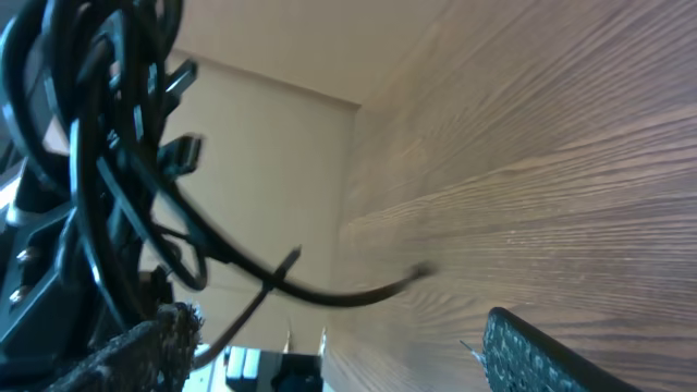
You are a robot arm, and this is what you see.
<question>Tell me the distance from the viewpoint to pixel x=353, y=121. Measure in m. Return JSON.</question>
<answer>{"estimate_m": 1.114}</answer>
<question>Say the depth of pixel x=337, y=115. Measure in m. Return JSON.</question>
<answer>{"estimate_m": 1.102}</answer>
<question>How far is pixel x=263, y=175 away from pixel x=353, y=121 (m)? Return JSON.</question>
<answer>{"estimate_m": 0.330}</answer>
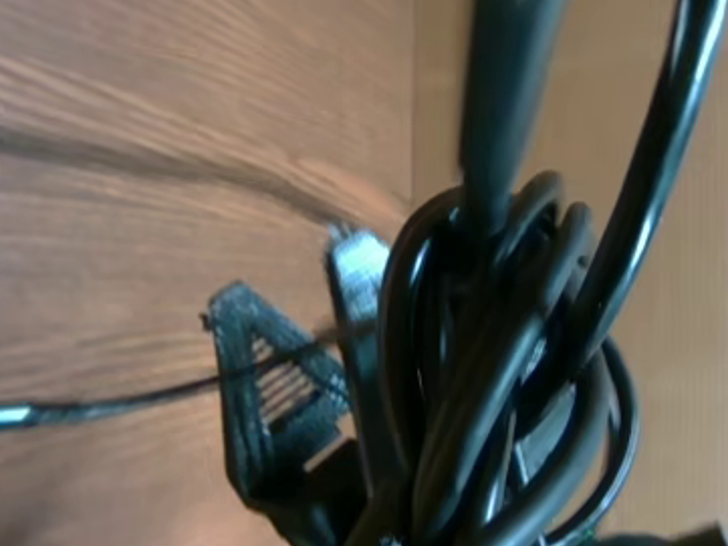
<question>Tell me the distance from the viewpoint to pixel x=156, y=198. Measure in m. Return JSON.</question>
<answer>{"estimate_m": 0.497}</answer>
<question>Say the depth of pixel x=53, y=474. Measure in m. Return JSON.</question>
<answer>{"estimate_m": 0.425}</answer>
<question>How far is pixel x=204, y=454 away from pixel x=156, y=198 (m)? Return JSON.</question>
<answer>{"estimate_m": 0.202}</answer>
